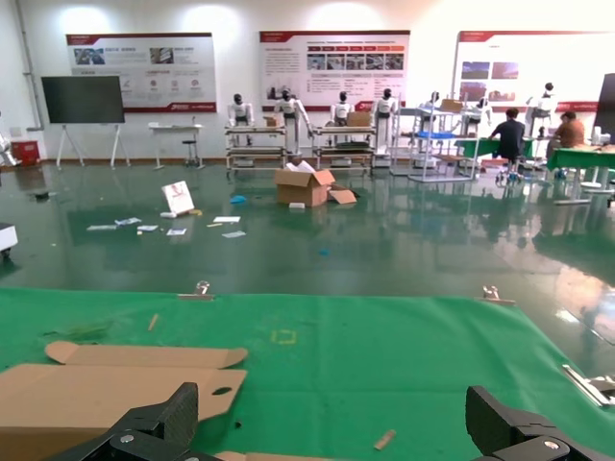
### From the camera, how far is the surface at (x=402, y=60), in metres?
6.49 m

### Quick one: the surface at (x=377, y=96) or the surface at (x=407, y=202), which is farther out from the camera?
the surface at (x=377, y=96)

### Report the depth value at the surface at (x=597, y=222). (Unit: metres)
4.32 m

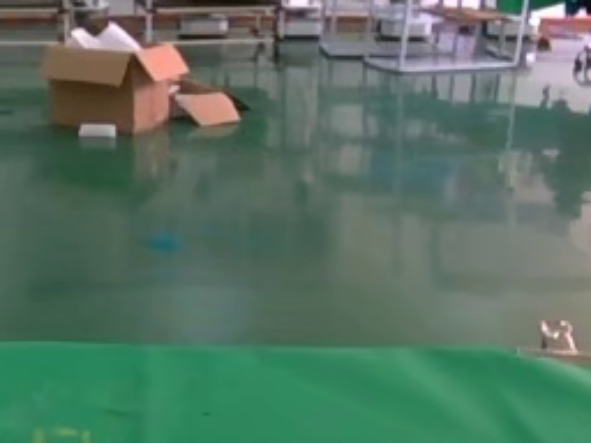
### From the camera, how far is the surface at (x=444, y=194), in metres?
3.99 m

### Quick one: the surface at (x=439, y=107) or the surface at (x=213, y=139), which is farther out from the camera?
the surface at (x=439, y=107)

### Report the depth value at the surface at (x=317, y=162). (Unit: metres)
4.28 m

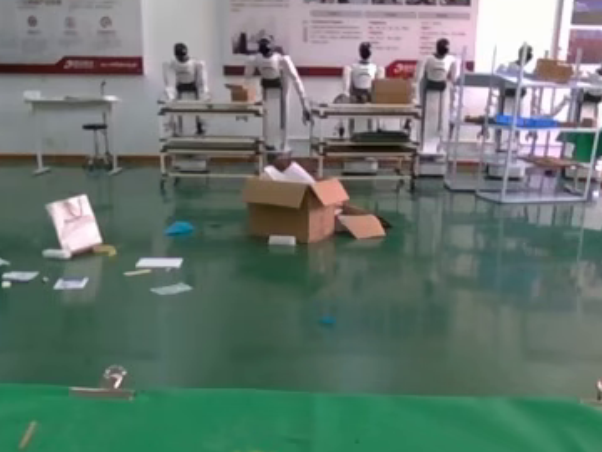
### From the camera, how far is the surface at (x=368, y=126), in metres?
7.12 m

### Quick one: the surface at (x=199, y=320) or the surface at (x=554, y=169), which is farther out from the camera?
the surface at (x=554, y=169)

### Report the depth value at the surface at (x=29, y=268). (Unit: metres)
3.86 m

